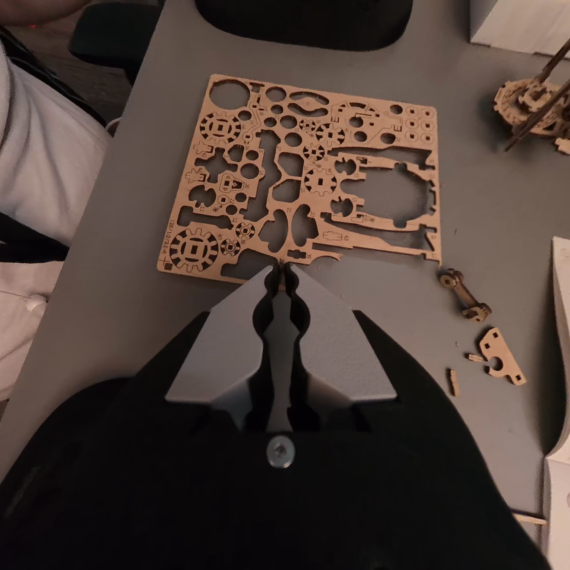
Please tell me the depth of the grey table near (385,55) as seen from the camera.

Approx. 0.204 m.

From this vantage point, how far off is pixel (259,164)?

Approx. 0.176 m.

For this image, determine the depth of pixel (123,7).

Approx. 0.335 m.

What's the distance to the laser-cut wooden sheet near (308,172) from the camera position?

Approx. 0.176 m.

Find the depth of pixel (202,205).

Approx. 0.168 m.

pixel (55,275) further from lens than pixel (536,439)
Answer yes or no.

Yes.

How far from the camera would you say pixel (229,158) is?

Approx. 0.176 m.

